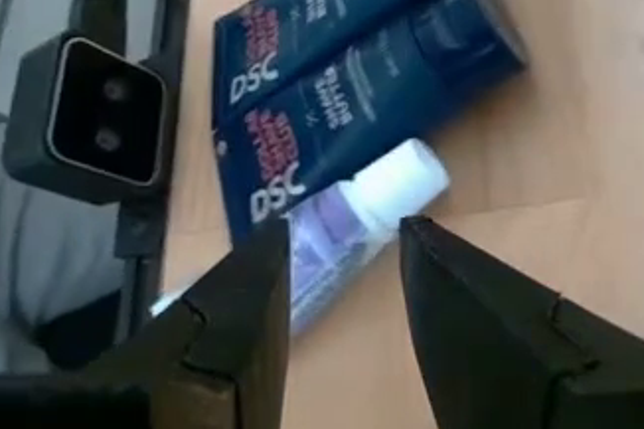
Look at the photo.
To grasp the white cap, the jaws have to slide right.
Moving straight along its axis, the tool tip reaches the level of the white cap after five centimetres.
